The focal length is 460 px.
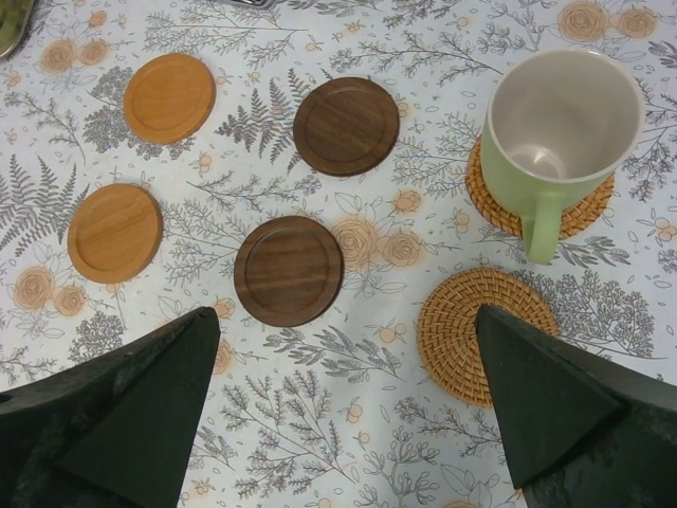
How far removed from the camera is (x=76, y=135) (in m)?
0.443

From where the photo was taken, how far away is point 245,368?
14.15 inches

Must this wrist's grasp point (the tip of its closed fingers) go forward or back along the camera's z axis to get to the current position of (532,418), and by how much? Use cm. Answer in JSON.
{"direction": "back", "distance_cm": 4.5}

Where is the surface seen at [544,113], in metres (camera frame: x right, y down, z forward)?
(0.137, -0.093, 0.302)

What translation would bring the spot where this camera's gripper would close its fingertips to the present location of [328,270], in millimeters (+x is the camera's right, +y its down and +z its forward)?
(-10, -7, 209)

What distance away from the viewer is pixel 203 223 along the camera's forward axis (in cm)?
39.6

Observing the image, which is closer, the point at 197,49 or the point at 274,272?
the point at 274,272

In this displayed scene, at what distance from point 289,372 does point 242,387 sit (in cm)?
3.9

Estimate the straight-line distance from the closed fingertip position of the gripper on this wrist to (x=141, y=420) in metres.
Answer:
0.071

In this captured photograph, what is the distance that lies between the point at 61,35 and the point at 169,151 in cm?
19.6

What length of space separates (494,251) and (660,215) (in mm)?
122

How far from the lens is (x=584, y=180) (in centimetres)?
23.8

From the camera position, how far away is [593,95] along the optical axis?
10.52 inches

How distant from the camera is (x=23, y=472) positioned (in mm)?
63

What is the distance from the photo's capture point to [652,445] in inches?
2.44

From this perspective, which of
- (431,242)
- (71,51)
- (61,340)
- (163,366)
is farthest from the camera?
(71,51)

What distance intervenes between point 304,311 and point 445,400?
0.124 meters

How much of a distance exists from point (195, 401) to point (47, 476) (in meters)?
0.062

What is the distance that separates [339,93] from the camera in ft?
1.287

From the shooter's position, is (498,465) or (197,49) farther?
(197,49)

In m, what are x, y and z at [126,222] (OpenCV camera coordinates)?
(-0.185, -0.027, 0.404)

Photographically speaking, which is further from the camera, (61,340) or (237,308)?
(61,340)

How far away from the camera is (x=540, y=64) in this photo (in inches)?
10.25

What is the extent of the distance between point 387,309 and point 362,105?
6.78 inches

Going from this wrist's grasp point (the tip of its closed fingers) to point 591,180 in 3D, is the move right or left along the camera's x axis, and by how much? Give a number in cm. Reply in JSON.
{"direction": "right", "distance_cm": 13.2}

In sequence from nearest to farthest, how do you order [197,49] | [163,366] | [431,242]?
[163,366] < [431,242] < [197,49]

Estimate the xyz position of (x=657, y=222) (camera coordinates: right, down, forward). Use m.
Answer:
(0.233, -0.023, 0.326)
